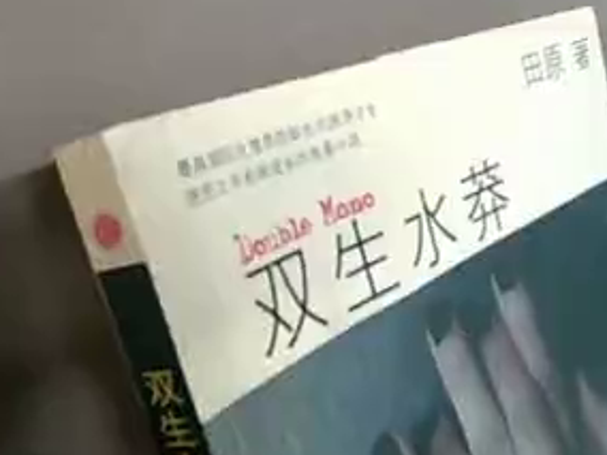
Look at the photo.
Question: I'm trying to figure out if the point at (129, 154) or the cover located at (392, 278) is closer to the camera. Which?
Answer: the point at (129, 154)

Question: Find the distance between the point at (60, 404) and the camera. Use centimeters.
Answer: 16.3 centimeters

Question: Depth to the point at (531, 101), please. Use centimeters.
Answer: 21.1 centimeters

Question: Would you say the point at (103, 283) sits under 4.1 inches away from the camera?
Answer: no

